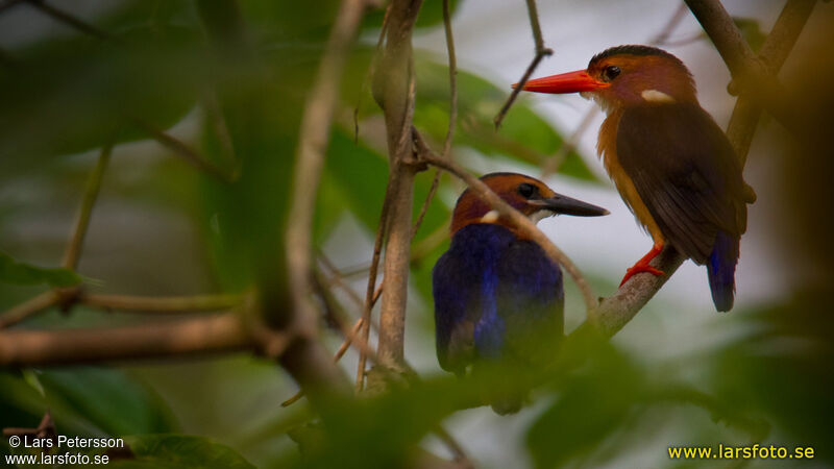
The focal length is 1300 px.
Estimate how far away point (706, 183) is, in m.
0.402
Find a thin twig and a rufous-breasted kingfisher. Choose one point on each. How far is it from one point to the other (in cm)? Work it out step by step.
Thin twig: pixel (372, 287), depth ~ 31.9 cm
Rufous-breasted kingfisher: pixel (665, 158), depth ~ 42.3 cm
Offset across the image ~ 9.9 cm
Depth offset = 42.3 - 31.9 = 10.4 cm
Distance = sqrt(offset across the image**2 + depth offset**2) = sqrt(9.9**2 + 10.4**2) = 14.4 cm
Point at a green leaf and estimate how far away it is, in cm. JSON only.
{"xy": [481, 117], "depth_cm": 39.3}
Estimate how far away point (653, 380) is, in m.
0.202
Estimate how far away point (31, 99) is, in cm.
18.9
